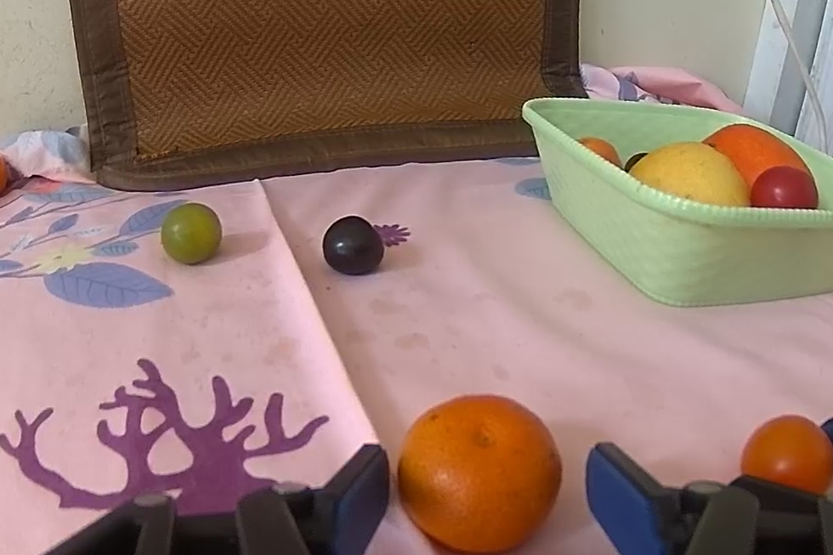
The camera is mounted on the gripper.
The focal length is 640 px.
Question: Leave the rightmost of the two items and take the other. Which one gets taken, the tomato at (788, 455) or the dark plum?
Answer: the dark plum

Question: If this photo were cut into a left photo and a right photo, which one, right or left, would the tomato at (788, 455) mostly fit into?
Answer: right

Question: If a radar at the camera scanned the scene, which of the orange at (478, 485) or the dark plum would give the longer echo delay?
Answer: the dark plum

Question: A shout from the camera bounces off each object. Which of the dark plum or the tomato at (788, 455) sends its echo back quicker?
Answer: the tomato

